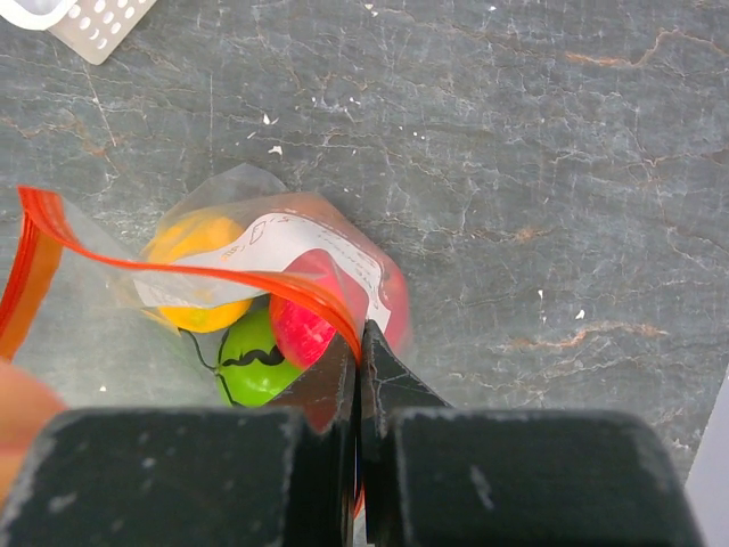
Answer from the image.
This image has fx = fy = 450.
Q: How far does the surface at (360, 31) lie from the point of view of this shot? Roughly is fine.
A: 14 inches
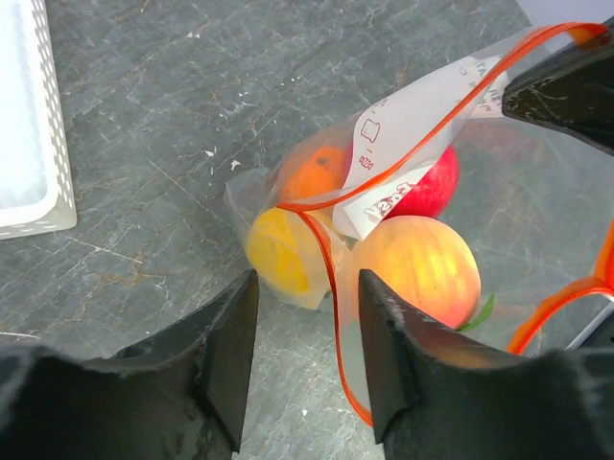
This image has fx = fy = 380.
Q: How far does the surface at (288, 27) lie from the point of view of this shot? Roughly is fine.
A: 16 inches
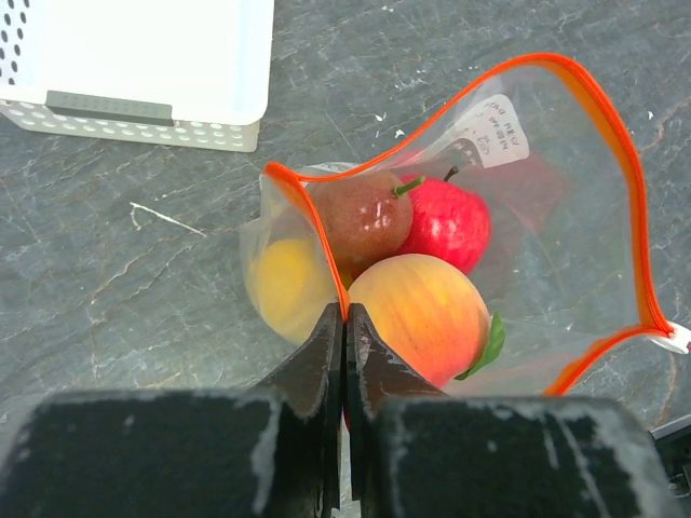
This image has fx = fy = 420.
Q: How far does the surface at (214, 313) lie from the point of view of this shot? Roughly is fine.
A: 14 inches
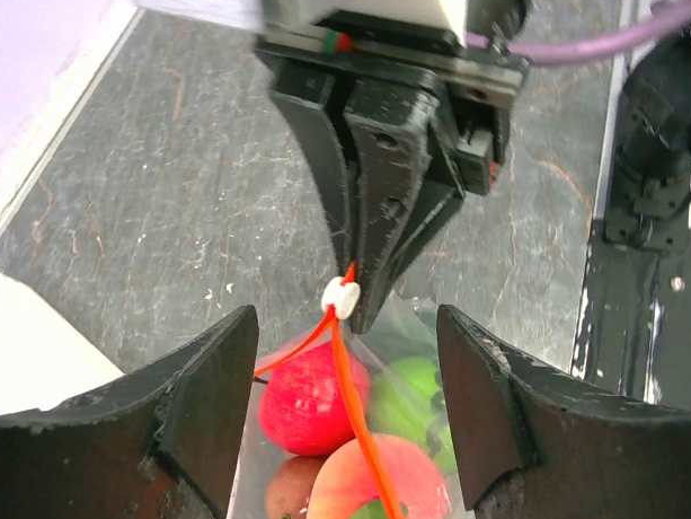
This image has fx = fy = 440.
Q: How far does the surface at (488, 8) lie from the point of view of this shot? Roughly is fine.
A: 5 inches
